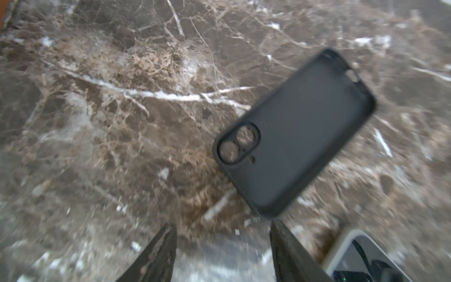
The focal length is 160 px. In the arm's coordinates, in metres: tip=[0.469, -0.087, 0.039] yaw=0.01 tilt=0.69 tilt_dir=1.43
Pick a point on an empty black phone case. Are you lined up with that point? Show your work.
Empty black phone case: pixel (292, 136)
Where the gripper would land if it went straight down: (217, 221)
Offset right in the image ~ 0.064 m
Offset up in the image ~ 0.062 m
Image right, in the arm's axes = (cos(yaw), sin(yaw)) = (cos(0.01), sin(0.01)) = (1.000, 0.010)
Image up, in the arm's axes = (-sin(yaw), cos(yaw)) = (-0.010, 1.000)
Move = offset right * image right + offset up * image up = 0.064 * (1.000, 0.010) + 0.062 * (-0.010, 1.000) = (0.063, 0.063) m
Goal = tip + move = (0.469, -0.087) + (0.063, 0.063) = (0.532, -0.024) m
Distance to move = sqrt(0.063**2 + 0.063**2) = 0.089 m
Lined up (within 0.02 m)? 0.089 >= 0.02, so no
